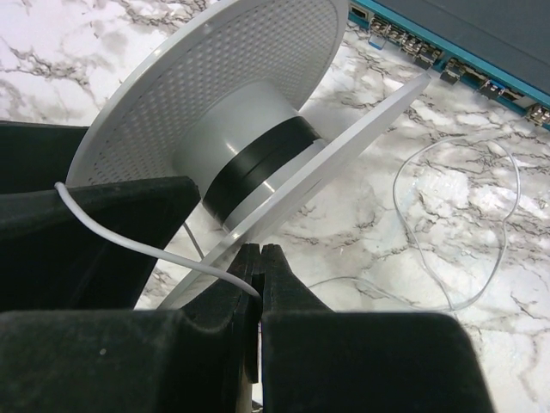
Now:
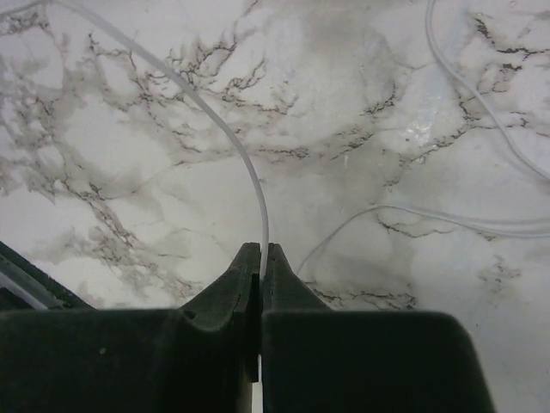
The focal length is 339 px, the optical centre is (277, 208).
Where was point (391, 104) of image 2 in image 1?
[371, 225]
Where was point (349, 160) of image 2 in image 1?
[343, 251]
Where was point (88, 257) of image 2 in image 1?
hidden
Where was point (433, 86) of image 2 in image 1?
[394, 221]
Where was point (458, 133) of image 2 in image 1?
[403, 248]
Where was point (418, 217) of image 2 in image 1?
[378, 288]
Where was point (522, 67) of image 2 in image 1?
[435, 223]
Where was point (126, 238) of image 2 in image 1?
[160, 276]
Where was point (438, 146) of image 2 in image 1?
[393, 253]
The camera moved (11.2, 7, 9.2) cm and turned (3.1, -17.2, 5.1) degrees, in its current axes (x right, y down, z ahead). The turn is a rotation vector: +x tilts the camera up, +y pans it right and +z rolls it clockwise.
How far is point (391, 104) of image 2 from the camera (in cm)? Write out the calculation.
Same point in image 1: (371, 225)
Lens distortion: small
Corrected for the turn = (371, 225) rotated by (-3.1, 17.2, -5.1) degrees = (497, 233)
Disparity in y = 233 - 104 = 129 px
Pixels from centre = 233 - 208 = 25 px
Depth = (focal length * move down - pixels from centre * move ahead) / disparity = (339 * 7 - 25 * 9.2) / 129 = (2373 - 230) / 129 = 2143 / 129 = 16.6 cm
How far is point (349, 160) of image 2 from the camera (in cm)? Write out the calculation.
Same point in image 1: (343, 251)
Lens distortion: small
Corrected for the turn = (343, 251) rotated by (-3.1, 17.2, -5.1) degrees = (465, 264)
Disparity in x = 465 - 349 = 116 px
Pixels from centre = 465 - 277 = 188 px
Depth = (focal length * move right - pixels from centre * move ahead) / disparity = (339 * 11.2 - 188 * 9.2) / 116 = (3796.8 - 1729.6) / 116 = 2067.2 / 116 = 17.8 cm
